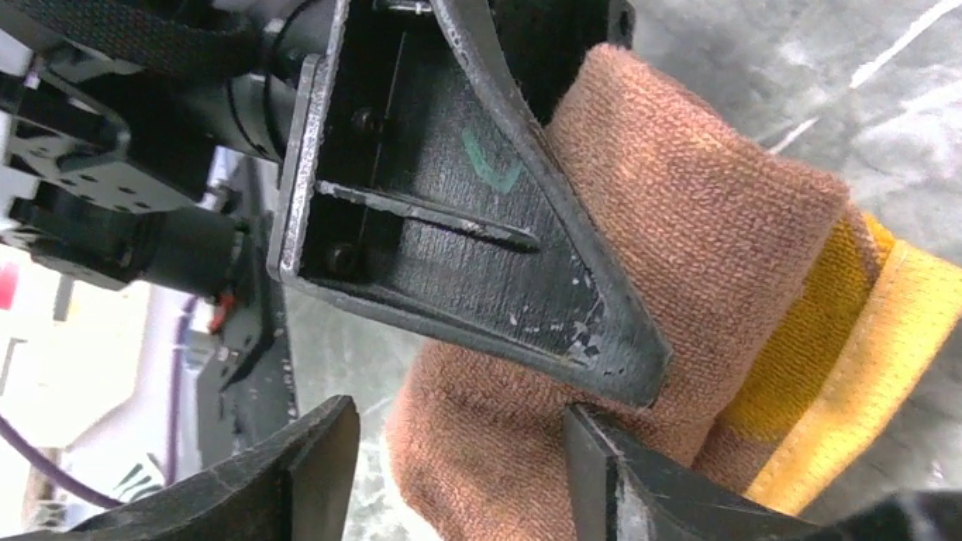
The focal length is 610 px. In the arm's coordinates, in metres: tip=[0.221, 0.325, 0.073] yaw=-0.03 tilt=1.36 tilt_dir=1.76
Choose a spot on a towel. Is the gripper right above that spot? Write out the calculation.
Towel: at (807, 310)
Where the gripper would land: (460, 412)
Gap right in the image ≈ 0.072 m
Gap up in the image ≈ 0.015 m
Image right, in the arm's axes = (cos(yaw), sin(yaw)) = (cos(-0.03), sin(-0.03)) = (1.000, -0.030)
Image up, in the arm's axes = (-sin(yaw), cos(yaw)) = (0.030, 1.000)
Move = gap right * image right + gap up * image up = 0.072 * (1.000, -0.030) + 0.015 * (0.030, 1.000) = (0.072, 0.013) m
Target = tip + move = (0.221, 0.325) + (0.072, 0.013) = (0.293, 0.338) m
Distance to move = sqrt(0.072^2 + 0.013^2) = 0.073 m
Lined up (within 0.02 m)? 0.073 >= 0.02, so no
